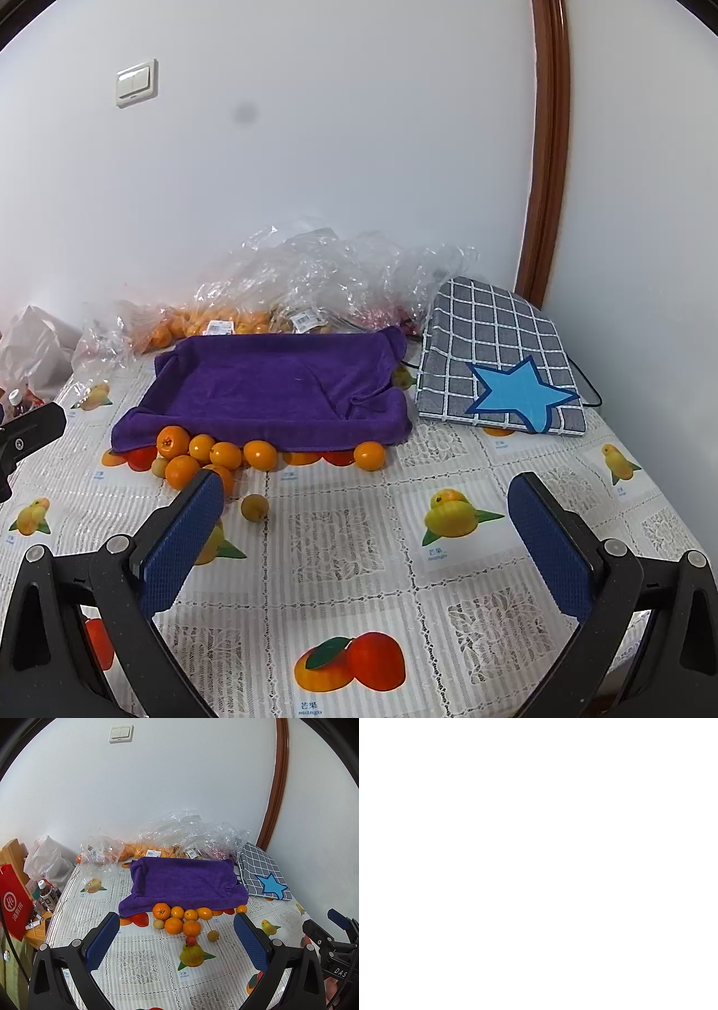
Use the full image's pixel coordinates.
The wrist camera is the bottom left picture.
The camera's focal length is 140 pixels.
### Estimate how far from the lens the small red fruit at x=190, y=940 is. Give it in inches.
That's 10.3 in.

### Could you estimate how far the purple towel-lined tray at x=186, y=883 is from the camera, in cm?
About 44.2 cm.

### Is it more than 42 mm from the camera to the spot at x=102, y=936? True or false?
true

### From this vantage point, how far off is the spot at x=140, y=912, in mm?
It's about 328 mm away.

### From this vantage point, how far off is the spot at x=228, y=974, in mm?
Roughly 214 mm from the viewpoint.

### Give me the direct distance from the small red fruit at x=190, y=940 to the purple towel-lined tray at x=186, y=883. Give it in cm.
Somewhere around 21.1 cm.

